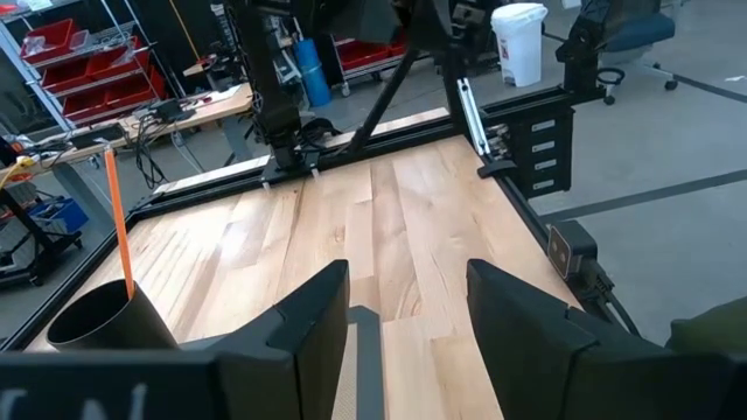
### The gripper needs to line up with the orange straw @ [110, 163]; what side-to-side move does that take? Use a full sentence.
Centering the tool tip on the orange straw @ [110, 163] calls for a sideways translation of 22.8 centimeters left.

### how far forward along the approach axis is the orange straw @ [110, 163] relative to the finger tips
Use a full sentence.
In the gripper's forward direction, the gap from the tips to the orange straw @ [110, 163] measures 20.4 centimeters.

